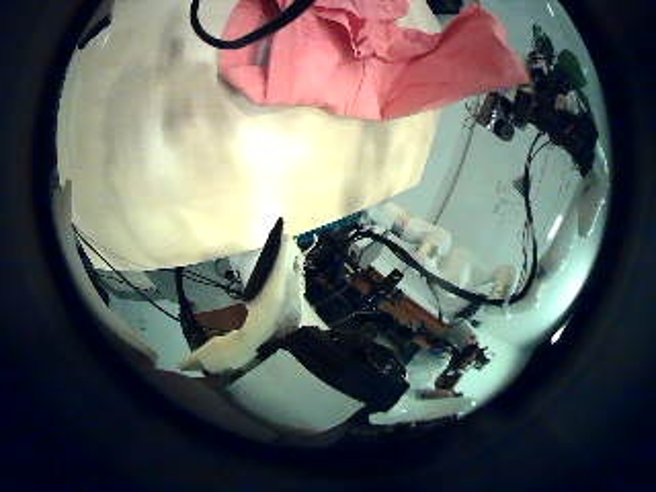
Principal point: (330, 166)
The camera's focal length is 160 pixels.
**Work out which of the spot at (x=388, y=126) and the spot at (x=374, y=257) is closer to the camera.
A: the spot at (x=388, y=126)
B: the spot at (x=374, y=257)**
A: the spot at (x=388, y=126)

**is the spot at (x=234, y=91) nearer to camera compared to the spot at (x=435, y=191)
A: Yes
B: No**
A: Yes

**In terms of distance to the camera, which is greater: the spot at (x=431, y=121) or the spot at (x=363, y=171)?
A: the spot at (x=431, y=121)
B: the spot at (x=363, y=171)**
A: the spot at (x=431, y=121)

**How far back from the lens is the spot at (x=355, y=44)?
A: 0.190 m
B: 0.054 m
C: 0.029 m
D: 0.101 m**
A: 0.190 m

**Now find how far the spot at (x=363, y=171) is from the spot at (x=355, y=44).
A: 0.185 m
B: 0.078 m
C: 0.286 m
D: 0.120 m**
C: 0.286 m

